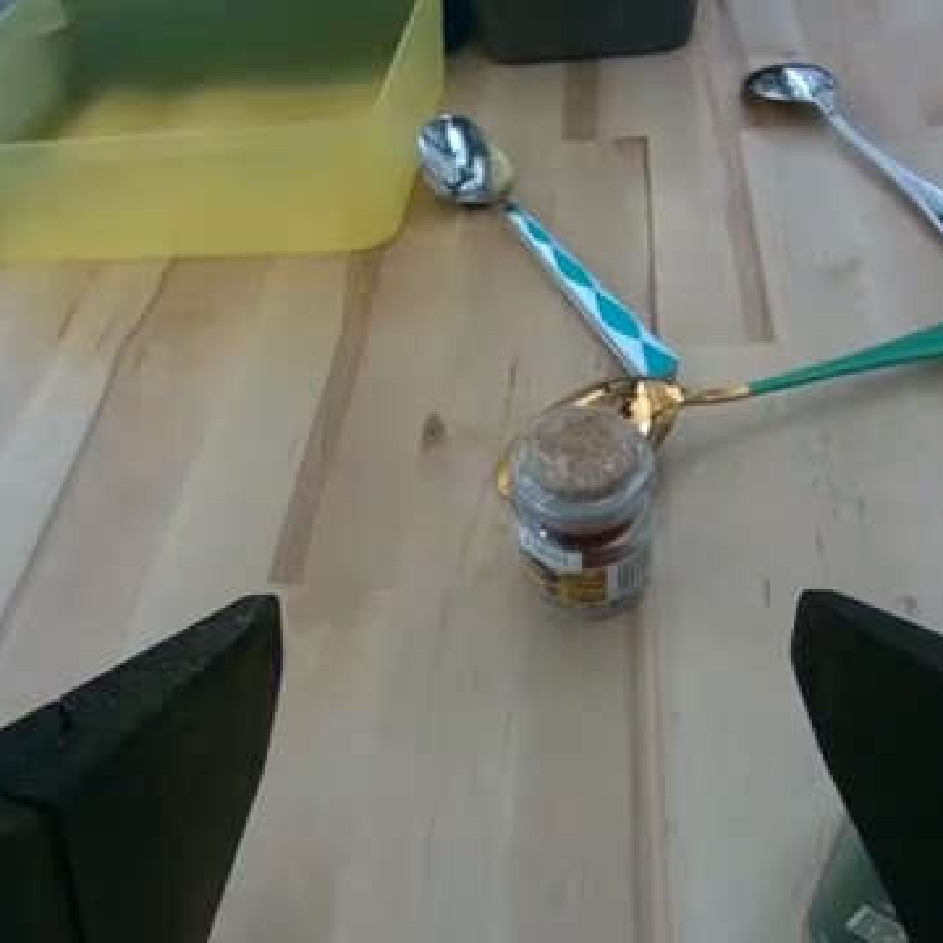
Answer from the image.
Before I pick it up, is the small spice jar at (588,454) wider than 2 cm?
Yes

